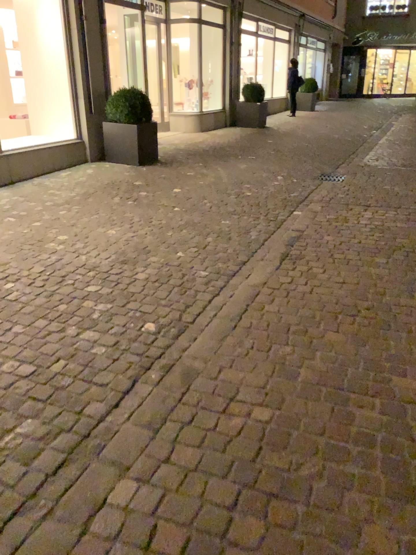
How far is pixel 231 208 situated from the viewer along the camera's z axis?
4.89 m

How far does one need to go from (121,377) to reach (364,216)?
324cm

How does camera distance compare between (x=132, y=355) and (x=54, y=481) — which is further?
(x=132, y=355)

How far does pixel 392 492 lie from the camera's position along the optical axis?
61.4 inches

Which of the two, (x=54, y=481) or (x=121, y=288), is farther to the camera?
(x=121, y=288)

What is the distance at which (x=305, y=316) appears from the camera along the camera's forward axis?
8.93 feet

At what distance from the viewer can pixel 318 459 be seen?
1.69 m

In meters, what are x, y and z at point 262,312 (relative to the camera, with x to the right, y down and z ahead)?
(0.33, 0.25, 2.79)

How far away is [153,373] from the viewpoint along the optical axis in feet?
7.36

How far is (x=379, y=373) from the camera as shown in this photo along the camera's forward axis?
86.1 inches

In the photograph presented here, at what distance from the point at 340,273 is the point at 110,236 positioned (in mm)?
1949

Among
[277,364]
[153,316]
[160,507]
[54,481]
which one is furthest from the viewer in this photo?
[153,316]

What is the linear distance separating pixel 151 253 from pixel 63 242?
2.57 feet

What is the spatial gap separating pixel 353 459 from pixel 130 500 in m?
0.81

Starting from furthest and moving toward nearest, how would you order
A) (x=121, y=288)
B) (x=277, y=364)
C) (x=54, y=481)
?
(x=121, y=288), (x=277, y=364), (x=54, y=481)

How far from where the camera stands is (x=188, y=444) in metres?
1.79

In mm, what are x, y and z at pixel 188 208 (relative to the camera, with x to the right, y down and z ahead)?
(-195, -662, 4840)

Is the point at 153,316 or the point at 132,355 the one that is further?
the point at 153,316

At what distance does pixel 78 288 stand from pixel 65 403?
117cm

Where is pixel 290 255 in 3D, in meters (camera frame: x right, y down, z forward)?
(0.66, -0.12, 3.65)

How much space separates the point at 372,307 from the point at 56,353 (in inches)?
72.1

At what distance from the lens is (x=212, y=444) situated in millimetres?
1788

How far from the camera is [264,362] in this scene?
90.6 inches
